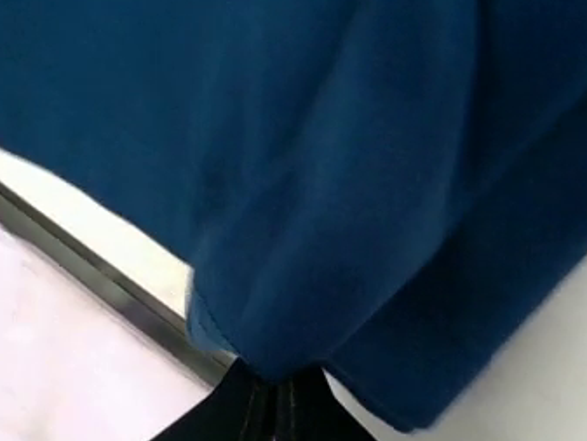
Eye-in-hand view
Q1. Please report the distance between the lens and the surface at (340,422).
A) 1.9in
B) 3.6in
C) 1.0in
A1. B

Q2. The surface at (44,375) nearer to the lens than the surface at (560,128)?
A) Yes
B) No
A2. B

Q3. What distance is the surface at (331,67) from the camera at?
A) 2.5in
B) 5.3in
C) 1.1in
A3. B

